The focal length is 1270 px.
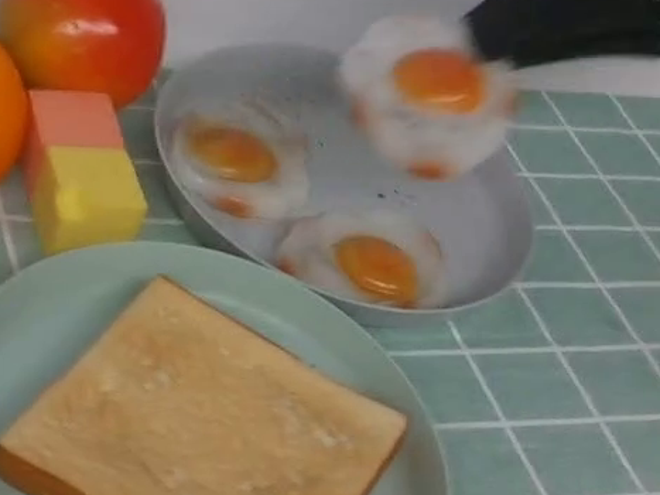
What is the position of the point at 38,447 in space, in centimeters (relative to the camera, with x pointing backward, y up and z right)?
(-41.6, -6.7, -9.7)

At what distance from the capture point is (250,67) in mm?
644

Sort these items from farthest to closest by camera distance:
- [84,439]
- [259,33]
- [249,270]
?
1. [259,33]
2. [249,270]
3. [84,439]

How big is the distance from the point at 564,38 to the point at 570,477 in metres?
0.186

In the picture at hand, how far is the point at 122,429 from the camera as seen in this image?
0.434 m

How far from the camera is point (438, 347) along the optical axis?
0.593 meters

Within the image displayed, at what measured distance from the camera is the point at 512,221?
661 millimetres

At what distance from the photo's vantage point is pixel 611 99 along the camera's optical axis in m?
0.838

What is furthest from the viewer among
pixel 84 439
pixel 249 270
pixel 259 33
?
pixel 259 33

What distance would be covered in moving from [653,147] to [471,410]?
30.7 centimetres

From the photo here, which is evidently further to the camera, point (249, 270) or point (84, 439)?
point (249, 270)

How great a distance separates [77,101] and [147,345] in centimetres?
12.8

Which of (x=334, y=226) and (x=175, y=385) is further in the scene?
(x=334, y=226)

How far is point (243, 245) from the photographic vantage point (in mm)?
570

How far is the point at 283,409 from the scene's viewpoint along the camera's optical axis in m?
0.473

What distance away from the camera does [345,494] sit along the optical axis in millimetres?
460

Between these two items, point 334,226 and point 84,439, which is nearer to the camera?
point 84,439

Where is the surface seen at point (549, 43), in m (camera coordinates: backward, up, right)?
(-0.507, 0.077, 0.082)

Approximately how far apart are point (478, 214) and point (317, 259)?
120 millimetres

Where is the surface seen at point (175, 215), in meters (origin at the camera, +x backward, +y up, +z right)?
(-0.574, 0.015, -0.069)

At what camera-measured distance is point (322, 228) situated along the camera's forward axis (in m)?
0.600

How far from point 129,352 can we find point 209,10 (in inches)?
9.10

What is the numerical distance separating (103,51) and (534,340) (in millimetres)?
245
